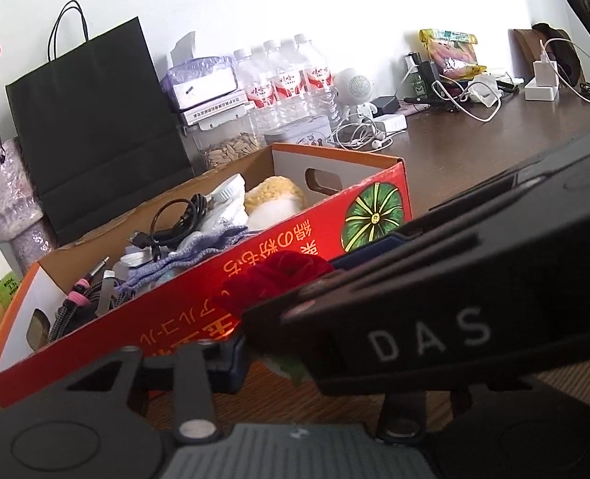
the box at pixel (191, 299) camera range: 7.4 inches.
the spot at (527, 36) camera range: 32.9 inches.
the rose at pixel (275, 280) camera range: 5.2 inches.
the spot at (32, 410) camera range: 2.1 inches.
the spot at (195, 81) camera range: 18.5 inches.
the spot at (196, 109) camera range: 18.3 inches.
